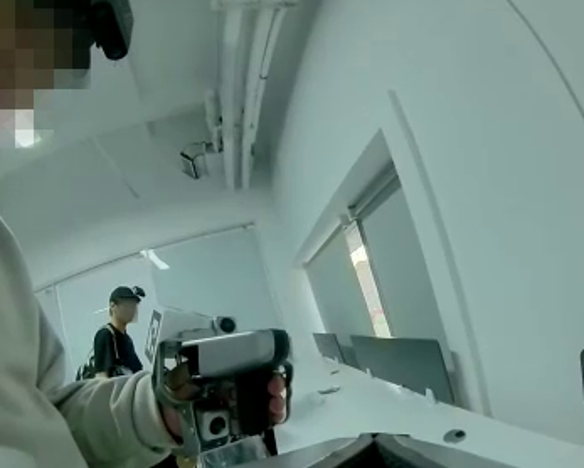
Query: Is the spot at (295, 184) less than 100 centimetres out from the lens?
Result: no
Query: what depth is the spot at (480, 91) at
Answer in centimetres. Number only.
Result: 53.2
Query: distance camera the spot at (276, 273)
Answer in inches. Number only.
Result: 101.8
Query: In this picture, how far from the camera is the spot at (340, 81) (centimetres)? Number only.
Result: 121.4
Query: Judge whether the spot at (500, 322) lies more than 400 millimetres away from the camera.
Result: yes
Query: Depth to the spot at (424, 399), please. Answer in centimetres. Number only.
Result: 69.0
